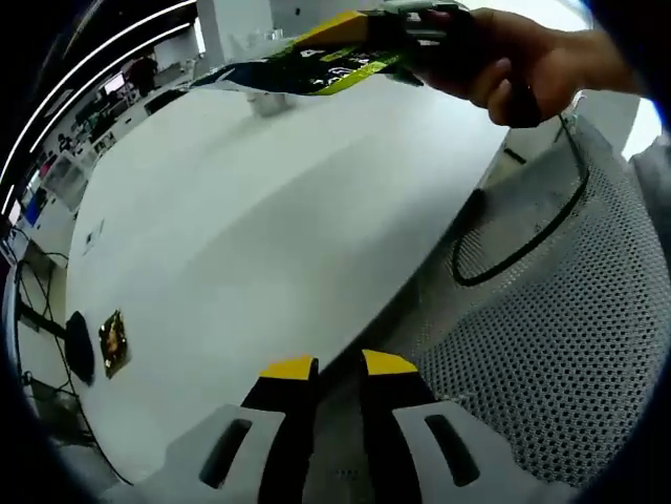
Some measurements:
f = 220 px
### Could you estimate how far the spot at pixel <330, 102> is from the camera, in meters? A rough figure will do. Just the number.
0.35

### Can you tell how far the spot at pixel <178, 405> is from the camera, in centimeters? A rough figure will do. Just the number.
11

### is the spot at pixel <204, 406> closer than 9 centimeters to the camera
Nope.

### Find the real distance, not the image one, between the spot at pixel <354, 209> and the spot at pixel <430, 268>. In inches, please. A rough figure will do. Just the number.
3

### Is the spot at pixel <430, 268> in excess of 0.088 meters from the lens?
Yep.

